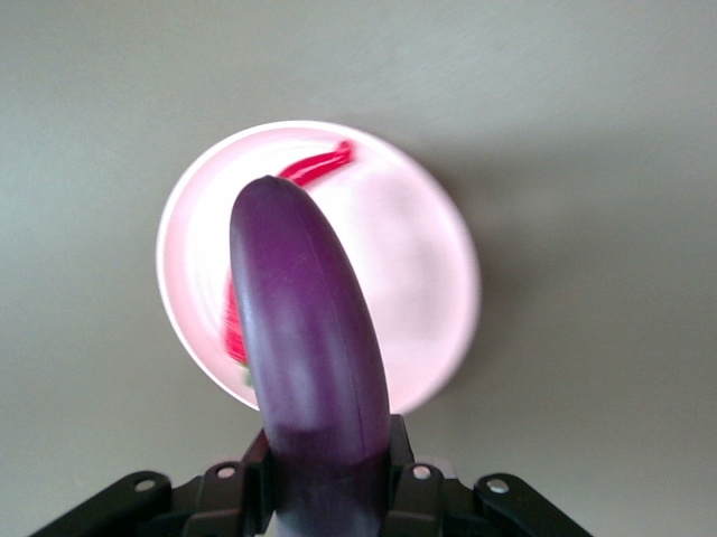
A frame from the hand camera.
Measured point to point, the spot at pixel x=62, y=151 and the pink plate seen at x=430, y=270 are 25.8 cm apart.
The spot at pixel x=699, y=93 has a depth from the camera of 21.9 cm.
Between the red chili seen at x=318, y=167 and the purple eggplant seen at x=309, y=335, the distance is 16.1 cm.
